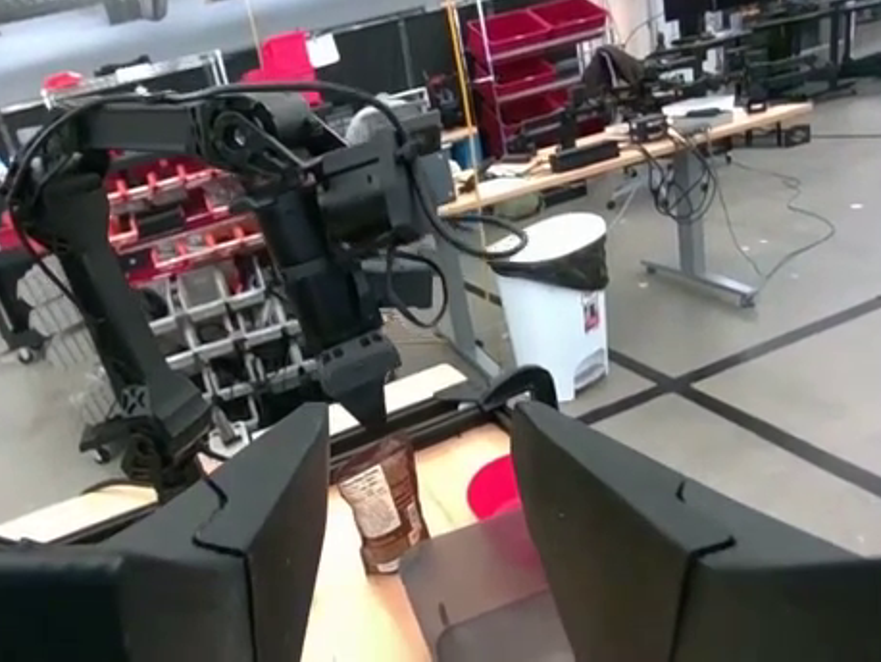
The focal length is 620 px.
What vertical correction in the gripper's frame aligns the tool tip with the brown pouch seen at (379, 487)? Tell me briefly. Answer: You'd move 10 inches down.
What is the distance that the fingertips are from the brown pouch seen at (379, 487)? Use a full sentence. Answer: Measured from the fingertips, the brown pouch seen at (379, 487) is 17 inches away.
